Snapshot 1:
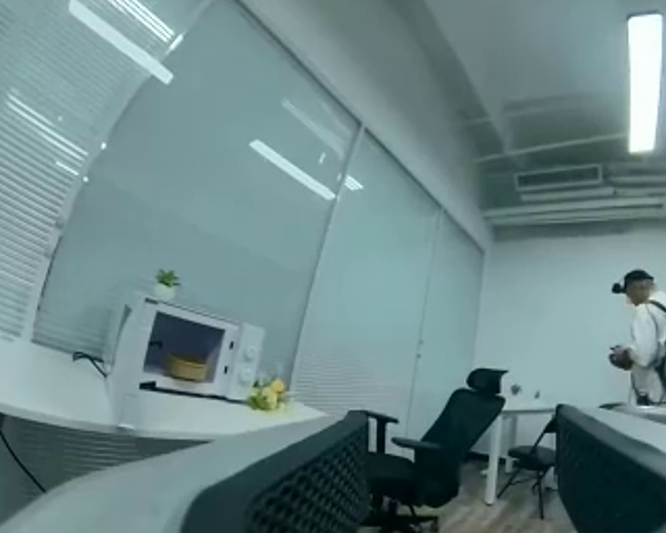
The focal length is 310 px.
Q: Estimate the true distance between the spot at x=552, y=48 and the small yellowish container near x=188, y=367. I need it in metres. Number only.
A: 2.84
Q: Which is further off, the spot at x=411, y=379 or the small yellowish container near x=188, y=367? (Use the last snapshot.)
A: spot at x=411, y=379
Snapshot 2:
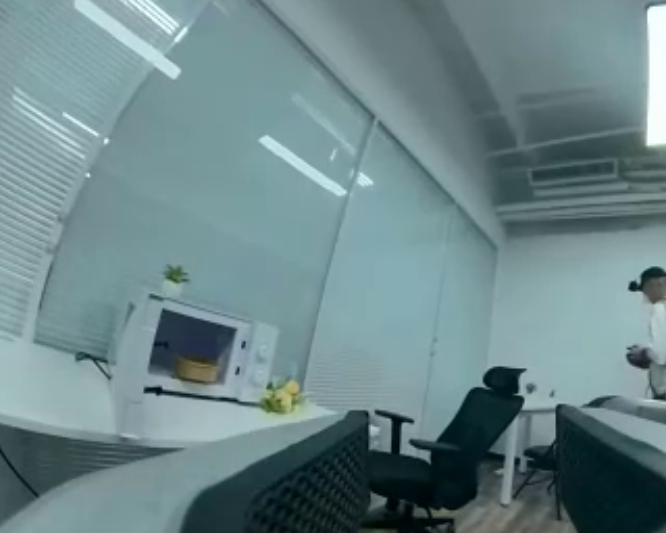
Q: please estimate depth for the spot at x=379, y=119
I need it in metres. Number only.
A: 1.84
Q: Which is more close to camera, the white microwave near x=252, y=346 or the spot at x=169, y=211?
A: white microwave near x=252, y=346
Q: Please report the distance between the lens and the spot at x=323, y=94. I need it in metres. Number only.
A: 1.58
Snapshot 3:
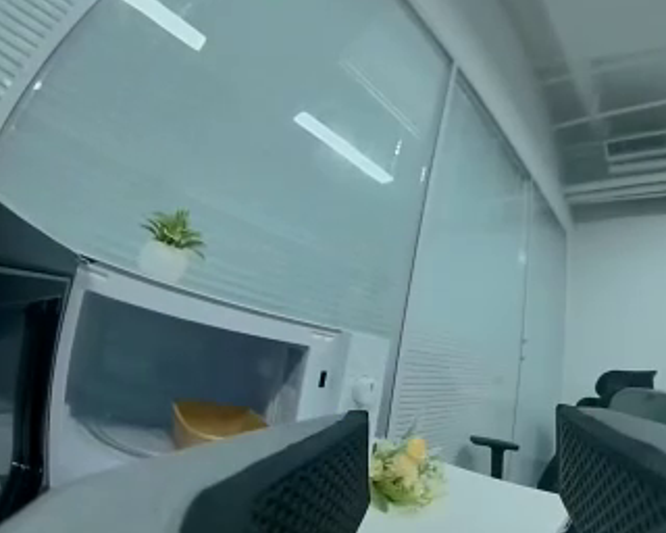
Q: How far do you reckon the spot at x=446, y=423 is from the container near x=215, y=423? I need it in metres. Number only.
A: 0.95
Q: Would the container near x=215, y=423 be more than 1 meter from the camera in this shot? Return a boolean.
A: False
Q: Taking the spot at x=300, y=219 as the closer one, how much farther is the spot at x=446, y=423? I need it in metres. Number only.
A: 0.30
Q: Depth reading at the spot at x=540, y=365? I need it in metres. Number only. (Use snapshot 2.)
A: 2.48
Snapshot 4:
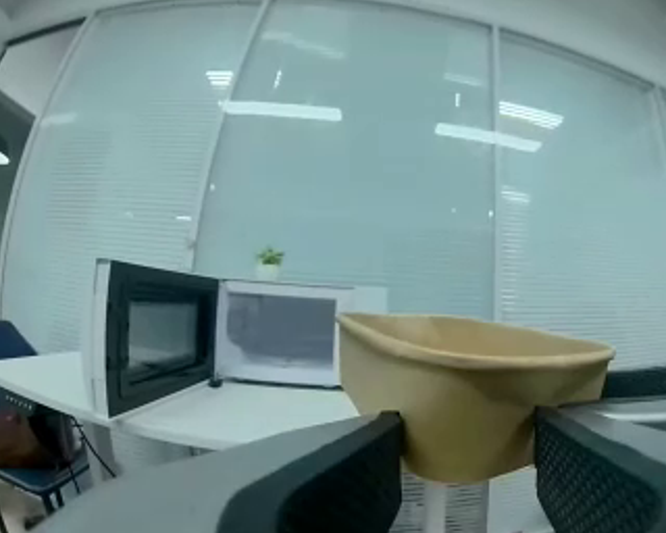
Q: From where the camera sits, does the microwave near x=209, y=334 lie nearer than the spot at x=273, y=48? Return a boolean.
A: True
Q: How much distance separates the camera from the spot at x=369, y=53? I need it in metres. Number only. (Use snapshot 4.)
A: 1.18
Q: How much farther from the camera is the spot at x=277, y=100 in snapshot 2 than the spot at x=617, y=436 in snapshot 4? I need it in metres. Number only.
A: 1.35
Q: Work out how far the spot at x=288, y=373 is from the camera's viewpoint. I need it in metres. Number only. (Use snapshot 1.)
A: 1.55
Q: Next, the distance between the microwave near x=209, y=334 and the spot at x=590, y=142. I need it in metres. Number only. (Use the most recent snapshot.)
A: 1.59
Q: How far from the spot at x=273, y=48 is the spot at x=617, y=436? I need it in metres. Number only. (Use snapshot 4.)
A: 1.56
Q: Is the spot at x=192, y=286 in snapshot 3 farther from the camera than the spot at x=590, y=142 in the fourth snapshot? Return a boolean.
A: False
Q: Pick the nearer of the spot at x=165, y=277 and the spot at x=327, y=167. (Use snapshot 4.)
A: spot at x=165, y=277
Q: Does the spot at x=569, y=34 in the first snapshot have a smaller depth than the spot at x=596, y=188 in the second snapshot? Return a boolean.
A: True
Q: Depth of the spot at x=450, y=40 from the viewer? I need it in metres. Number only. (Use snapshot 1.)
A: 2.00
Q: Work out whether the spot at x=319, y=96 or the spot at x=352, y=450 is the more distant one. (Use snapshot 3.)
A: spot at x=319, y=96
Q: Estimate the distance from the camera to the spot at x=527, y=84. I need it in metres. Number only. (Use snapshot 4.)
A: 1.09
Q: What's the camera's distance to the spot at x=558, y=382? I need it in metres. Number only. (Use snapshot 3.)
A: 2.03
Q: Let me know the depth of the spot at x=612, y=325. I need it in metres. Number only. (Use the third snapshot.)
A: 1.92
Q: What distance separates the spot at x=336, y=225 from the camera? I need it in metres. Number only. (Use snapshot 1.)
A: 1.77
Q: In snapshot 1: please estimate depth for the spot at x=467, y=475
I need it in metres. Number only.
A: 2.41
